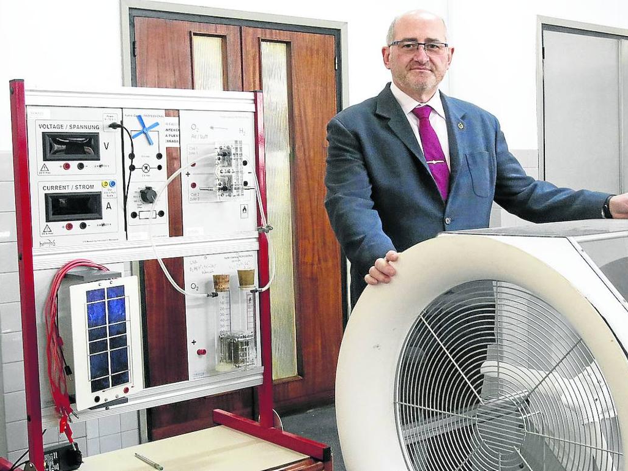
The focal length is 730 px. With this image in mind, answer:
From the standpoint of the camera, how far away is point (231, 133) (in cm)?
258

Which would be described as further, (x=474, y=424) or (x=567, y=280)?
(x=474, y=424)

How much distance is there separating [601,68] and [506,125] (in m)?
0.96

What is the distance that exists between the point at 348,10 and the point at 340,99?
1.58 ft

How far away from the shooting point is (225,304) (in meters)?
2.58

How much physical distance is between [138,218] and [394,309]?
1470 millimetres

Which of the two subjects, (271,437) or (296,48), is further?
(296,48)

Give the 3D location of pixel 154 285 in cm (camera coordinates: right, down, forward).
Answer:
(-72, 23, 334)

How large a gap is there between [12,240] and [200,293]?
0.94 m

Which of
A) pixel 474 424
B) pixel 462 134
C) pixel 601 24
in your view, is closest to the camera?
pixel 474 424

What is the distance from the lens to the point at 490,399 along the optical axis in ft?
3.49

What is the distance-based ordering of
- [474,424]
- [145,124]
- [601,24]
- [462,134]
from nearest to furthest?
[474,424] < [462,134] < [145,124] < [601,24]

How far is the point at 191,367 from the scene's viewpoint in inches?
99.5

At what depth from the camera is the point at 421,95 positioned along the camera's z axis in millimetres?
1972

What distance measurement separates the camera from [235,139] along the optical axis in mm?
2583

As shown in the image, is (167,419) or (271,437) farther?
(167,419)

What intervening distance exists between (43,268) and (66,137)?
405mm

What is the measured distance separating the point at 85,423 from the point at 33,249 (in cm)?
121

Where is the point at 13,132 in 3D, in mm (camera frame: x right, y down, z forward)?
(-882, -302, 2158)

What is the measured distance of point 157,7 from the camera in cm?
329

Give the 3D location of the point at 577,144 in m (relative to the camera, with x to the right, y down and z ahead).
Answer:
(1.72, -0.59, 4.77)

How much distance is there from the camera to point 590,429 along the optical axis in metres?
0.93

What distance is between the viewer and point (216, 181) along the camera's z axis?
253 centimetres
